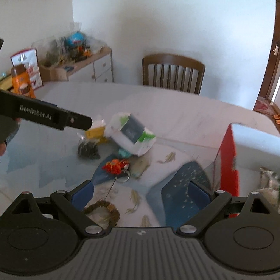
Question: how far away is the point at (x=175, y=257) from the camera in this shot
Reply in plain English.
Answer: The camera is 4 cm from the point at (x=175, y=257).

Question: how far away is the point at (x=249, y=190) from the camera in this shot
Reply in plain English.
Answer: The camera is 29 cm from the point at (x=249, y=190).

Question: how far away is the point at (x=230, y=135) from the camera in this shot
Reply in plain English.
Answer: The camera is 27 cm from the point at (x=230, y=135).

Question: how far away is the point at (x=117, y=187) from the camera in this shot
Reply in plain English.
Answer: The camera is 31 cm from the point at (x=117, y=187).

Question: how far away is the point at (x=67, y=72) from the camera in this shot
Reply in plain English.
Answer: The camera is 74 cm from the point at (x=67, y=72).

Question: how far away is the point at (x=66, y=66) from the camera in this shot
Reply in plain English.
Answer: The camera is 88 cm from the point at (x=66, y=66).

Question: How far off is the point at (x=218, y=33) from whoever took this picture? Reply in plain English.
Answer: About 89 cm.

